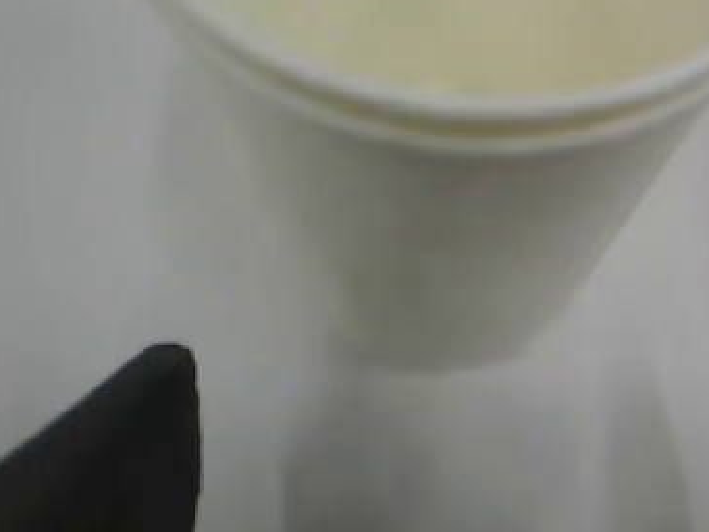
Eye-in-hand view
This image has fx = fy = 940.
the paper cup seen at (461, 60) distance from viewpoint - 0.17 metres
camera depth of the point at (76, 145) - 0.18 metres
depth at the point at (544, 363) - 0.16 metres
